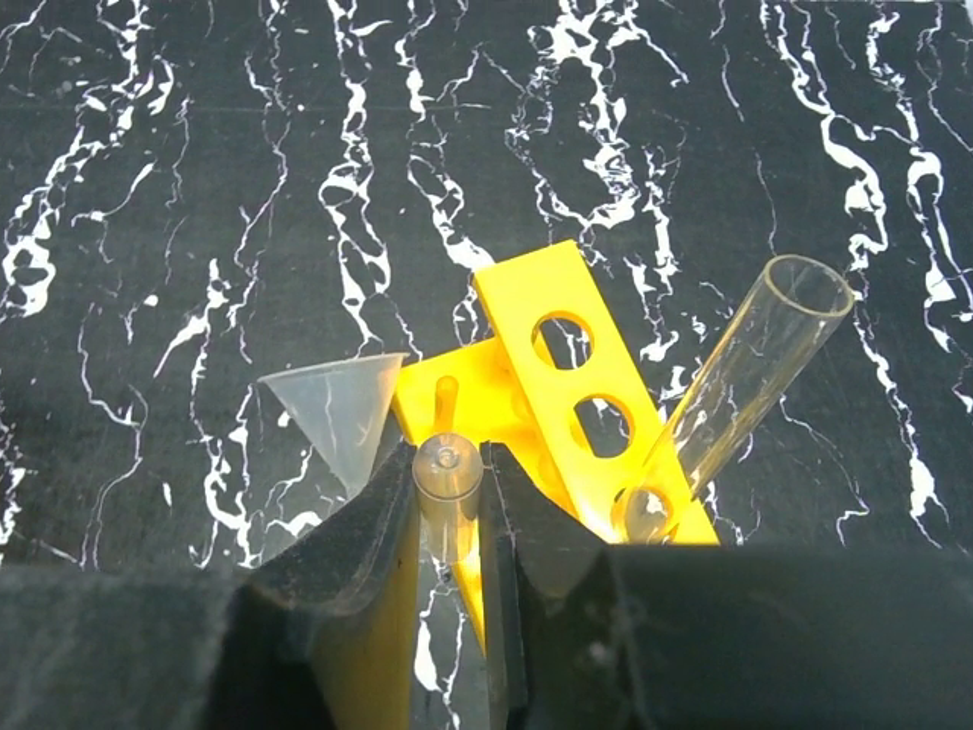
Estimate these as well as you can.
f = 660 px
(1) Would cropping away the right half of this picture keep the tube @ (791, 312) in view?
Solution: no
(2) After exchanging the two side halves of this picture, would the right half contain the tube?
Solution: no
